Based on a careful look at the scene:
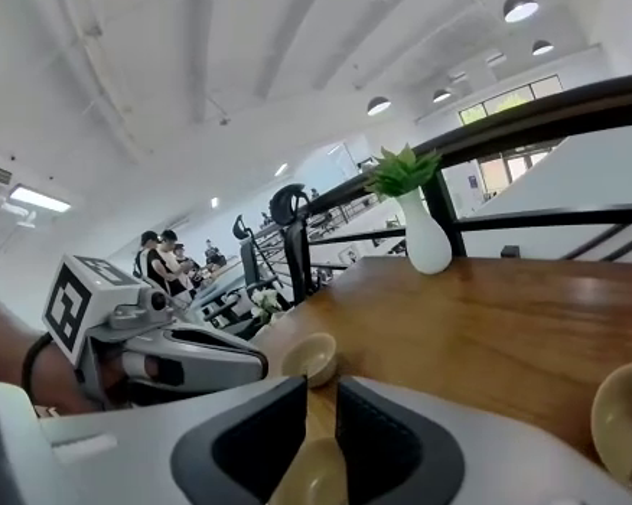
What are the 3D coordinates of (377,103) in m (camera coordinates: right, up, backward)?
(1.221, 3.082, -3.966)

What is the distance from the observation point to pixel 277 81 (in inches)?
155.28

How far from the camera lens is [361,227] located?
584.2 centimetres

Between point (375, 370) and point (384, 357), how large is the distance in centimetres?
2.9

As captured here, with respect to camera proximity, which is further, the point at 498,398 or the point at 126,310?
the point at 498,398

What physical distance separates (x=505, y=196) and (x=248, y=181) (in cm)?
473.4

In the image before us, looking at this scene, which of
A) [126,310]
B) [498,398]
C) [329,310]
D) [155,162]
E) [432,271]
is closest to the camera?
[126,310]

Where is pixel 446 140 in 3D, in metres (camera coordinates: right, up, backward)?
(0.300, 0.266, -0.438)

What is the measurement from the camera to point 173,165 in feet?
12.83

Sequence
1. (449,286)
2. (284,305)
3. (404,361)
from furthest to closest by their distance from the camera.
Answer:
(284,305) > (449,286) > (404,361)

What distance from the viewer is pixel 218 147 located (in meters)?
4.25

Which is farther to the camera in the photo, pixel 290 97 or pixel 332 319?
pixel 290 97

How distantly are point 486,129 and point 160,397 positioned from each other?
63.8 centimetres

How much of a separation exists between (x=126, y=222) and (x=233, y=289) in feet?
12.02

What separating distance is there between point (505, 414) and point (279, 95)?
5733 mm

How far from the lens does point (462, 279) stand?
1.346 feet

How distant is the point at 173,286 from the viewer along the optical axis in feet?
7.34

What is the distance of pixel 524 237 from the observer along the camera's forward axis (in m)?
1.49

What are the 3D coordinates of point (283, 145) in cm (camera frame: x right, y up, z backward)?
(-76.1, 251.4, -486.6)

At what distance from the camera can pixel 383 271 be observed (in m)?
0.65

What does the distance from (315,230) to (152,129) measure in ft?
13.69

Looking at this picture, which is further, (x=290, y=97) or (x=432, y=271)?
(x=290, y=97)

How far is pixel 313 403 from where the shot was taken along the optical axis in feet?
1.04
